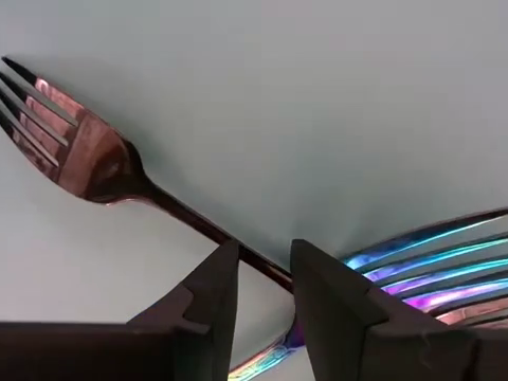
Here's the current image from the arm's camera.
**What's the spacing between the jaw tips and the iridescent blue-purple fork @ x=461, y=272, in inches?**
It measures 2in.

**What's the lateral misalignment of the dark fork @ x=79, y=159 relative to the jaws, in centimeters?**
It comes to 6cm to the left.

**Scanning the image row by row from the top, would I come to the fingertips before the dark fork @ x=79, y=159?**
No.

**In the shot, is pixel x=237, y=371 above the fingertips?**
No.

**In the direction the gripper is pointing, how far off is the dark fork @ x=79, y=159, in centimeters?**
Estimated 1cm.

